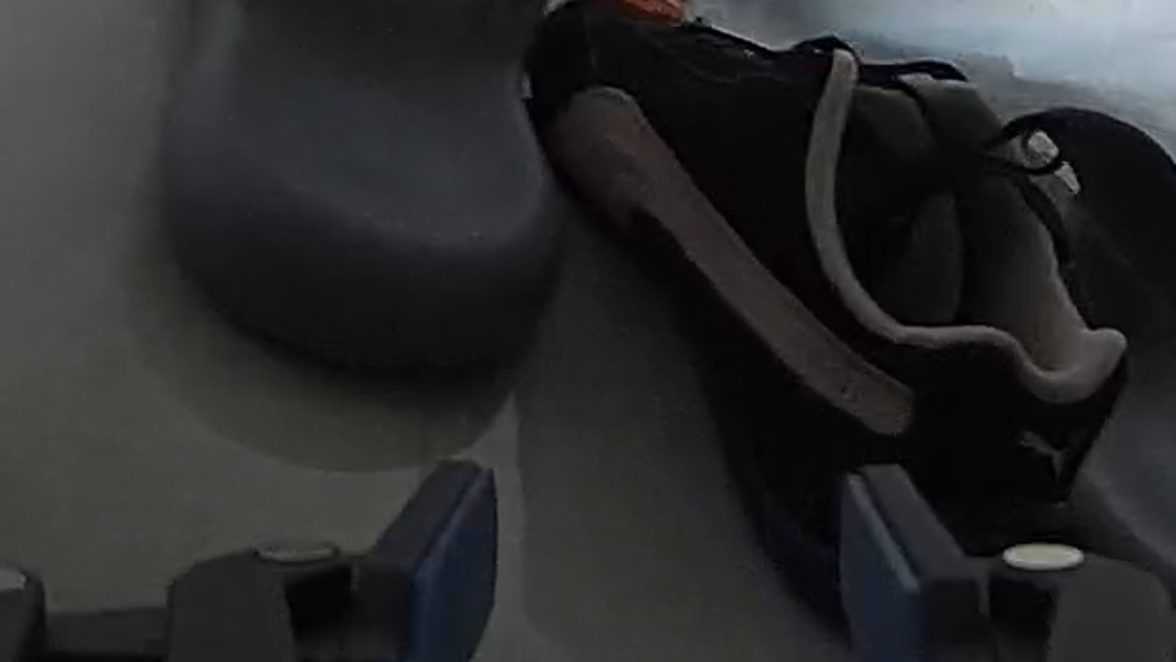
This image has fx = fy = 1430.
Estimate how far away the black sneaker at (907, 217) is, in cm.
33.5
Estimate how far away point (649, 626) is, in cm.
27.6
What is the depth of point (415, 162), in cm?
32.8
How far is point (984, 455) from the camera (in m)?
0.27
